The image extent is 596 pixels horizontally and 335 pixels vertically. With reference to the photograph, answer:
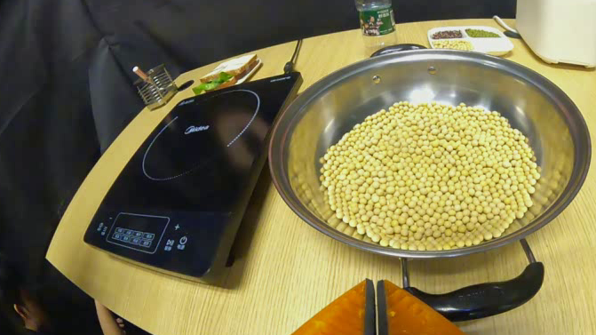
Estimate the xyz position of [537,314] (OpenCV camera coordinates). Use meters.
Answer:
(0.140, 0.110, 0.106)

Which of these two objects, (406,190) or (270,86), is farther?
(270,86)

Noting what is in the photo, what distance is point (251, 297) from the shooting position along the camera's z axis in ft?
0.676

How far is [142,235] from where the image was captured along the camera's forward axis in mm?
235

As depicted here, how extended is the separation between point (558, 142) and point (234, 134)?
0.316 meters

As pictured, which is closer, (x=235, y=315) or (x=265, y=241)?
(x=235, y=315)

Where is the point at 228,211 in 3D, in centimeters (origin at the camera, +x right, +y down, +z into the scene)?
(-5.7, 3.9, 22.4)

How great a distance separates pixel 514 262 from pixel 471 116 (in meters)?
0.164

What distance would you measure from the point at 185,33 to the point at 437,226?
0.997 m

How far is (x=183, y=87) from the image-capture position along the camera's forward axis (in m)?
0.724

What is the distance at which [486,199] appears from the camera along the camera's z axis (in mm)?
175

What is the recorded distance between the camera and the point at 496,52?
346 mm

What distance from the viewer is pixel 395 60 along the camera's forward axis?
264 millimetres

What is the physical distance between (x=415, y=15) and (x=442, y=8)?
0.276 ft

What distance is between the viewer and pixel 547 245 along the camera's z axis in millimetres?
135

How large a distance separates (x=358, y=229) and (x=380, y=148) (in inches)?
3.58

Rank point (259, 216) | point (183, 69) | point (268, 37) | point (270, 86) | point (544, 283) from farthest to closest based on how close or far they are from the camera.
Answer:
point (183, 69), point (268, 37), point (270, 86), point (259, 216), point (544, 283)

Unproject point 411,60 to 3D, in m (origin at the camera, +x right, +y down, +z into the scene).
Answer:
(0.113, -0.127, 0.259)

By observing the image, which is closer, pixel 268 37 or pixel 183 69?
pixel 268 37

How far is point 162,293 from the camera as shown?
0.770 feet

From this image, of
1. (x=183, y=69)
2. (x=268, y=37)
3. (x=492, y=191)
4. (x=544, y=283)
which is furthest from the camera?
(x=183, y=69)

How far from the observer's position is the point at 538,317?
104 millimetres

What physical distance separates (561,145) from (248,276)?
28.1cm
